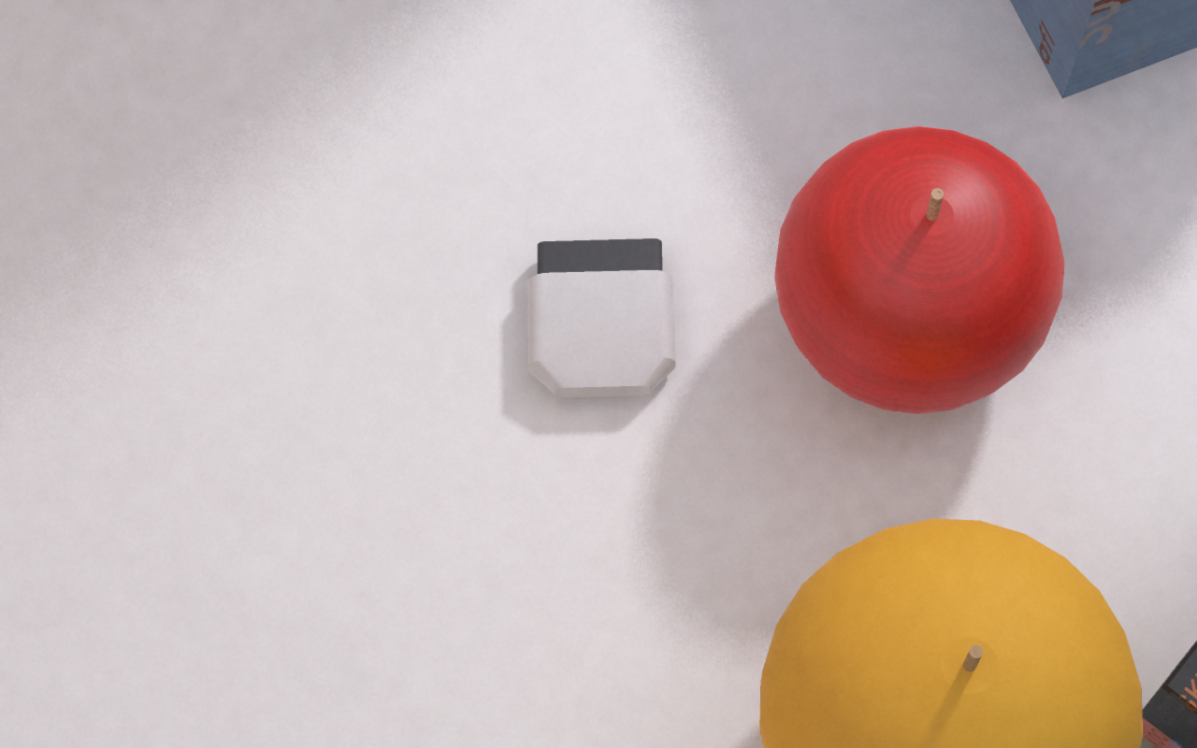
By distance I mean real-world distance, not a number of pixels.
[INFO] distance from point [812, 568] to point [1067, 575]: 7.5 cm.
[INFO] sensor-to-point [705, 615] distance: 52.9 cm.
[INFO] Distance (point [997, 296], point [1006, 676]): 8.6 cm.
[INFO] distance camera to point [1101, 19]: 53.8 cm.
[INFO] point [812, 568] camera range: 53.2 cm.
